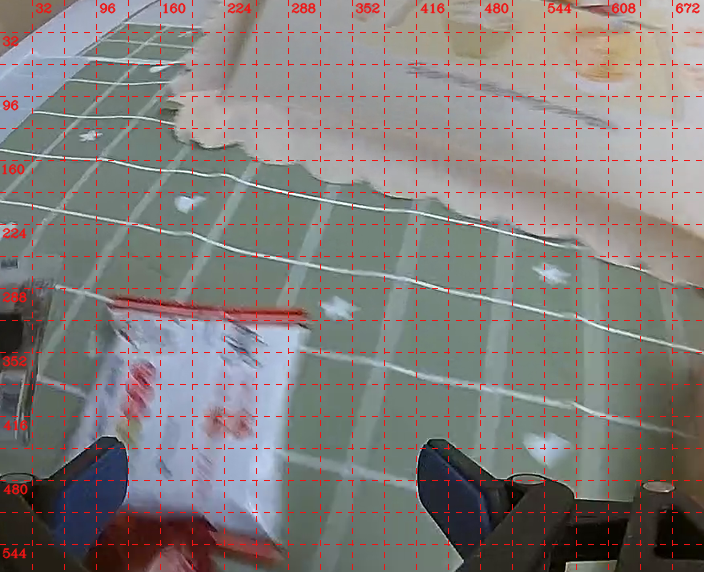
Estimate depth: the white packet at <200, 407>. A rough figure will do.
21 centimetres
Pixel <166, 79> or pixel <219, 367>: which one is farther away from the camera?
Pixel <166, 79>
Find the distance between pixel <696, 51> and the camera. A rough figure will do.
26 centimetres
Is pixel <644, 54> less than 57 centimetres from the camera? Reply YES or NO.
YES
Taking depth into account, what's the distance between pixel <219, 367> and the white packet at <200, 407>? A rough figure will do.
2 centimetres
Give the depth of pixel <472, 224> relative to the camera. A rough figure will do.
31 centimetres
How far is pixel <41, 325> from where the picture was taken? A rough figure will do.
25 centimetres
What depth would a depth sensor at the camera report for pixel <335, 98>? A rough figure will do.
34 centimetres
